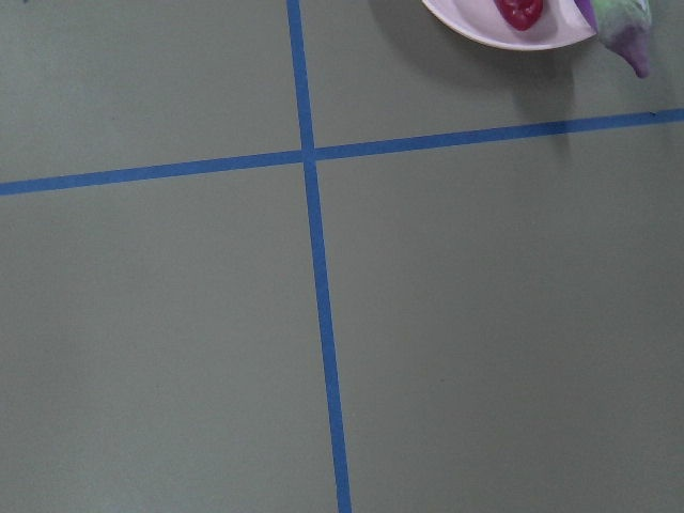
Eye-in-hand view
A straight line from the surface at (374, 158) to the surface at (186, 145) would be 0.15 m long.
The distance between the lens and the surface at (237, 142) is 0.39 m.
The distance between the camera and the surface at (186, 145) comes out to 0.39 m.
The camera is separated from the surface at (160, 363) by 0.39 m.
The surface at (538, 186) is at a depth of 0.38 m.
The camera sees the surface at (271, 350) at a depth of 0.38 m.
